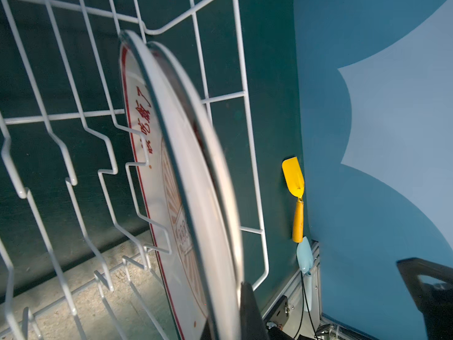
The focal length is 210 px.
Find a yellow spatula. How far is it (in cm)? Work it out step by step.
Position in the image: (292, 171)
Opposite edges: (290, 158), (302, 239)
Size in the image = sqrt((302 - 290)**2 + (239 - 158)**2) = 82 px
True size ~ 19.4 cm
Depth = focal length * true size / size in the image = 210 * 19.4 / 82 = 49.7 cm
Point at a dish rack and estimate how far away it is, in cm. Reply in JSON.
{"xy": [2, 120], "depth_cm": 15.7}
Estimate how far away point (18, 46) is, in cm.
16.0
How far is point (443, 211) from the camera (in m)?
0.435
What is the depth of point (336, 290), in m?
0.667
